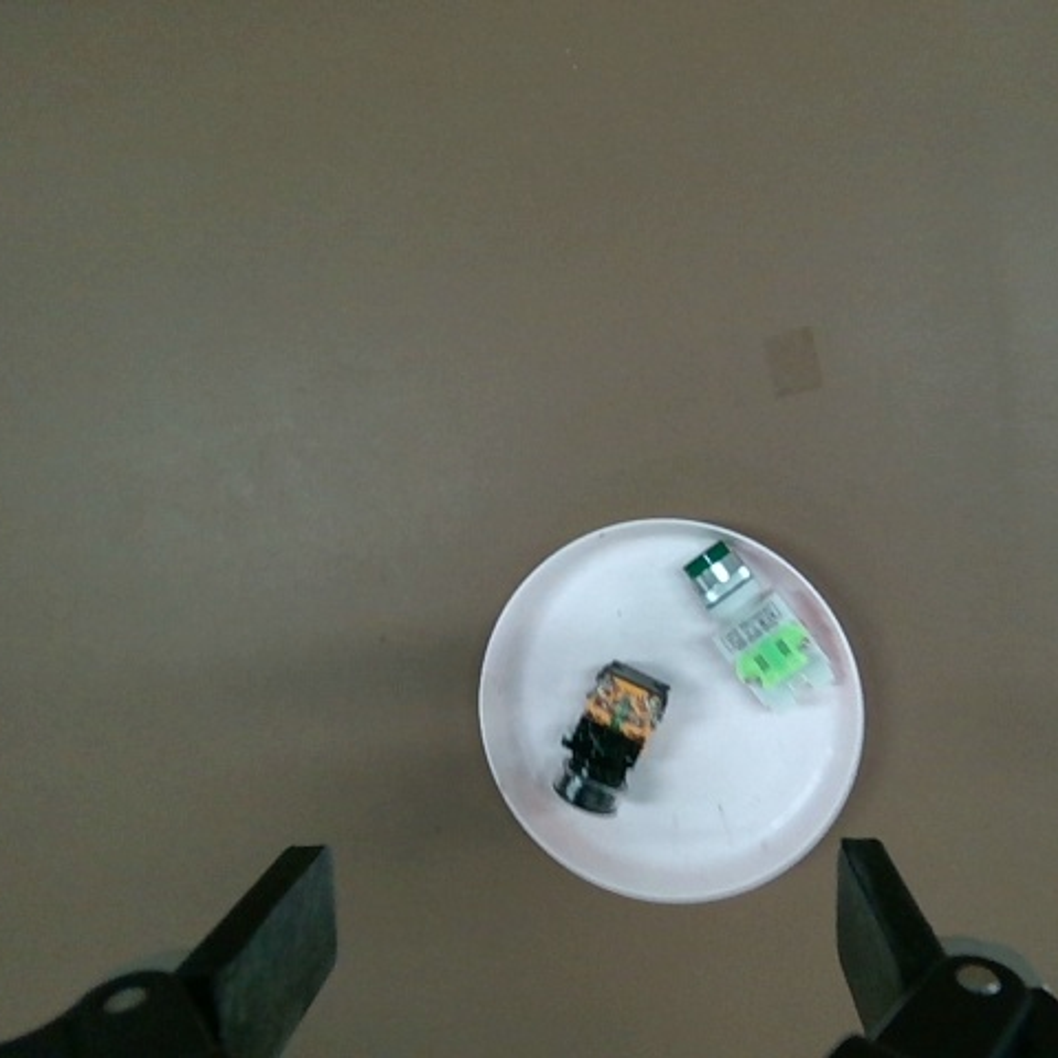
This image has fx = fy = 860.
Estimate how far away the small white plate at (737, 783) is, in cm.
41.5
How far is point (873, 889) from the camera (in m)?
0.129
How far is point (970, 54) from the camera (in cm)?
38.8
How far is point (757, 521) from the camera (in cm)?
41.4
